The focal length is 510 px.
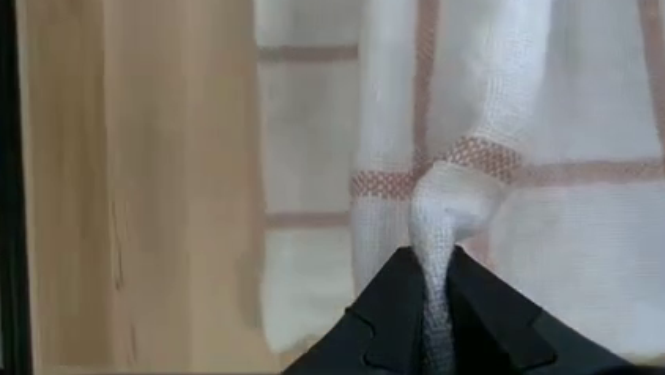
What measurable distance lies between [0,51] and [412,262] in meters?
0.260

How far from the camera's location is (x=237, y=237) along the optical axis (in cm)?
22.0

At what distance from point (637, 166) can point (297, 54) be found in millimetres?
133

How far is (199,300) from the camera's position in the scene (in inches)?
9.02

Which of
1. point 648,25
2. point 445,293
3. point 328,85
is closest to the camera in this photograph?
point 445,293

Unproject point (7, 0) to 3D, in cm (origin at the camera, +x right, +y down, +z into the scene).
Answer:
(-15.7, -9.1, 26.3)

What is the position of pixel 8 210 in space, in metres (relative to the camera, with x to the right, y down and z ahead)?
(-0.161, 0.011, 0.272)

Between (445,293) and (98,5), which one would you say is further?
(98,5)

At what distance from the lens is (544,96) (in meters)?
0.171

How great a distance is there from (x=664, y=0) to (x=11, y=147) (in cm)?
29.2

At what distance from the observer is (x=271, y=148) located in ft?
0.694

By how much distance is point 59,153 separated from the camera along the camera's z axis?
0.837 feet

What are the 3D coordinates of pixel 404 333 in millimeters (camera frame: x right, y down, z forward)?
(10, 19, 67)

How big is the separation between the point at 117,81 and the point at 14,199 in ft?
0.283

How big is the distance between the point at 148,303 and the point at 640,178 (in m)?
0.209

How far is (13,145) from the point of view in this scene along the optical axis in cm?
26.6

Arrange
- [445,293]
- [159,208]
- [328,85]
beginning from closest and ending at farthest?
1. [445,293]
2. [328,85]
3. [159,208]

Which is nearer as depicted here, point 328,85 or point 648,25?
point 648,25

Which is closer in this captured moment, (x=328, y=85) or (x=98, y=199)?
(x=328, y=85)

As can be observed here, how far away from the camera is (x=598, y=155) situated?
0.549 feet

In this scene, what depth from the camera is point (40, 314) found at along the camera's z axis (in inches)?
10.44

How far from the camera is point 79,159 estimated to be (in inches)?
9.87

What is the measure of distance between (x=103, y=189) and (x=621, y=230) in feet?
0.720
